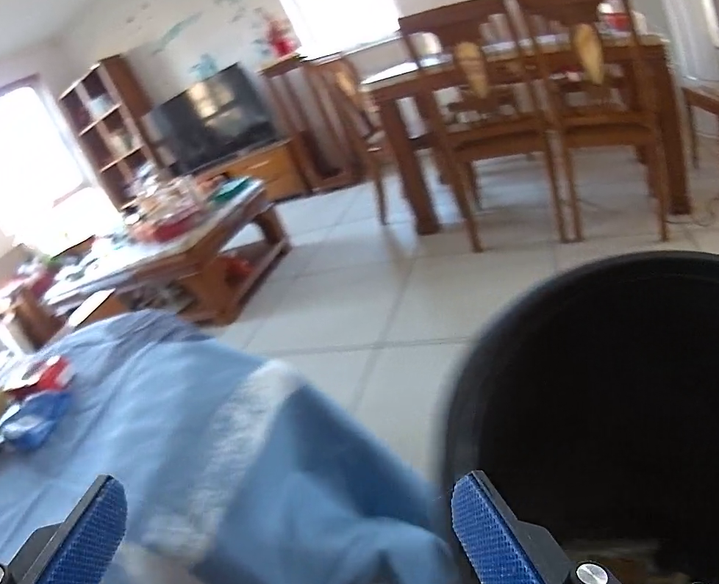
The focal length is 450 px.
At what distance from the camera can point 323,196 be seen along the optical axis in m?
3.471

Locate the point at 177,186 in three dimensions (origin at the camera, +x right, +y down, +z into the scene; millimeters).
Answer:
(-1022, -639, 2447)

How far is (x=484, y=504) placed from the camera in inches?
3.70

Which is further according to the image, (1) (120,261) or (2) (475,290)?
(1) (120,261)

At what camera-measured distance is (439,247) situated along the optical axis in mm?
2126

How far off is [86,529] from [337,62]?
2.685m

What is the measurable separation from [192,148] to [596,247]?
3.497 meters

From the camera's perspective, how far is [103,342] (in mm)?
485

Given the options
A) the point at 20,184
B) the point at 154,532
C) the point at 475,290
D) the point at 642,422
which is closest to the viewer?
the point at 154,532

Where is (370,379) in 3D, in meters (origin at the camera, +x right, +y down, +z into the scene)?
(0.040, 0.284, 1.475)

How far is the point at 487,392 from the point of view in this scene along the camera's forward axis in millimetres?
243

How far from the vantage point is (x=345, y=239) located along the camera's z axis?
8.503 ft

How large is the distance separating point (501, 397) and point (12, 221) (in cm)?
450.1

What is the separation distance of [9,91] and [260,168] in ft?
9.580

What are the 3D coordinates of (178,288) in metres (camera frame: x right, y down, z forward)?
(-0.969, -0.038, 2.324)

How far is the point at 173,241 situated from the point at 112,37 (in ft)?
11.084

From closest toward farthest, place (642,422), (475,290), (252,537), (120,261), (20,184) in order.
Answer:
(252,537) → (642,422) → (475,290) → (120,261) → (20,184)

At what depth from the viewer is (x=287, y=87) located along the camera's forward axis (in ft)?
11.156

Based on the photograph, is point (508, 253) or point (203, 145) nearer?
point (508, 253)

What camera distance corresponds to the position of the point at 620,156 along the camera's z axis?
243.7cm

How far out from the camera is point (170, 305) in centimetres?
236.6

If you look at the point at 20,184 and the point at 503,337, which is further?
the point at 20,184

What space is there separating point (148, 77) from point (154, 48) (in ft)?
1.103
